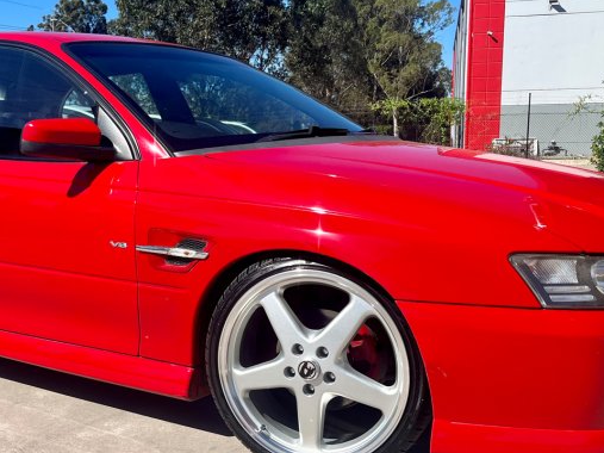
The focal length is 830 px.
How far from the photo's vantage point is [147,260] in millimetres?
2739

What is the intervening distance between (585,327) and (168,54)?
2.19m

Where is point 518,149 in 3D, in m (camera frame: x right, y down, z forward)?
(6.87, -2.42, 27.24)

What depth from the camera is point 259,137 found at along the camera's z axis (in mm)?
3147

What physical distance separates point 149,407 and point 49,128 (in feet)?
3.96

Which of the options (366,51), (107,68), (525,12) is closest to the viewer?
(107,68)

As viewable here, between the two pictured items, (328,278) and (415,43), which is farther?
(415,43)

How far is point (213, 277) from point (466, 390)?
33.6 inches

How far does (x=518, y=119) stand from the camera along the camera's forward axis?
31.8 meters

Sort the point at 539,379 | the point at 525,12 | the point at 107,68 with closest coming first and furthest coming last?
the point at 539,379 < the point at 107,68 < the point at 525,12

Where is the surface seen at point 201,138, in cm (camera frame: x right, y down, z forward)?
(-36, -32, 298)

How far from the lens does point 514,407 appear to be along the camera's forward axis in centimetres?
229

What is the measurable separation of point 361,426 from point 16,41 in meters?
2.09

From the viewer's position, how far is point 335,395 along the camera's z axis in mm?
2525

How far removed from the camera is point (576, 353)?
2221 mm

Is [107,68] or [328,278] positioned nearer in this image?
[328,278]

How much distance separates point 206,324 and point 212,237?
0.32m

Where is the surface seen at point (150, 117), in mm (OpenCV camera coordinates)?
(-548, -395, 2981)

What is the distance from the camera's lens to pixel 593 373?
223cm

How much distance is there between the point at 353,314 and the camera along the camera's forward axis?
8.12 feet

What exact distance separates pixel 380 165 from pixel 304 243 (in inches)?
16.6

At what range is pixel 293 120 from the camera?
11.3 feet

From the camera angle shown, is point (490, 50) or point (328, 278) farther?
point (490, 50)
